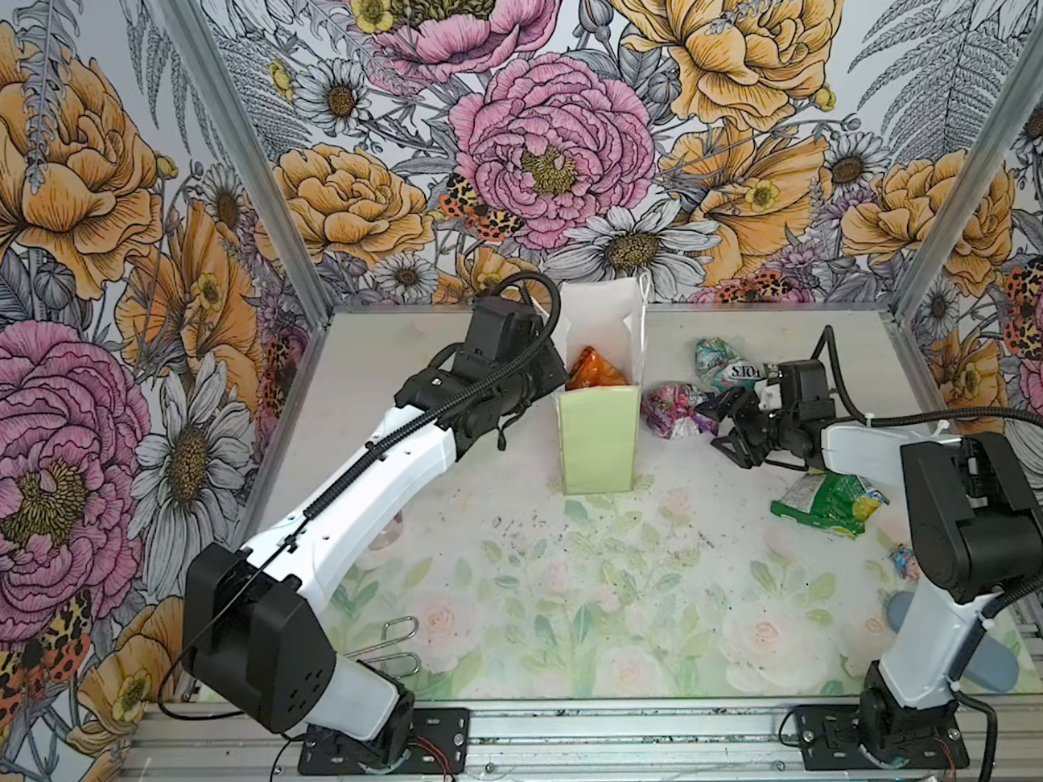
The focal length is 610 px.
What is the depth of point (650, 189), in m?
1.067
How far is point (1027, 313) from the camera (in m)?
0.937
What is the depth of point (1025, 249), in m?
0.939
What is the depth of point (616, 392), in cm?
77.5
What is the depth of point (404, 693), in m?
0.659
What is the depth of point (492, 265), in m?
1.203
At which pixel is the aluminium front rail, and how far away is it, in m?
(704, 745), 0.769 m
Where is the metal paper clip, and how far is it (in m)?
(368, 652), 0.826 m
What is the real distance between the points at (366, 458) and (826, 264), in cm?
99.3
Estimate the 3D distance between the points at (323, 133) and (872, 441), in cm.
92.4
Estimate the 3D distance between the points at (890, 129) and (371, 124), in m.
0.835
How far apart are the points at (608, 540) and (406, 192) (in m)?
0.682
